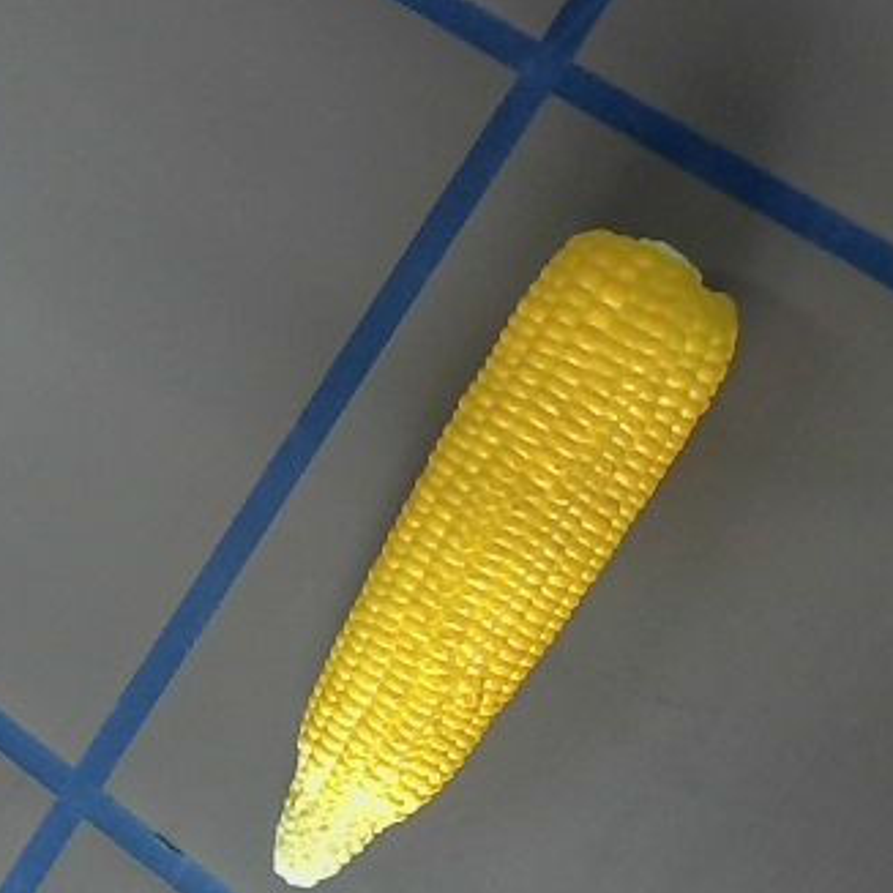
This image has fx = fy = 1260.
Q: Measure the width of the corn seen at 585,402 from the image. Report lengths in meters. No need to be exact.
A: About 0.05 m across.
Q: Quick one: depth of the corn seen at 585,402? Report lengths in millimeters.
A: 288 mm or so.
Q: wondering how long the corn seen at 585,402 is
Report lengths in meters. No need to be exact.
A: Somewhere around 0.18 m.
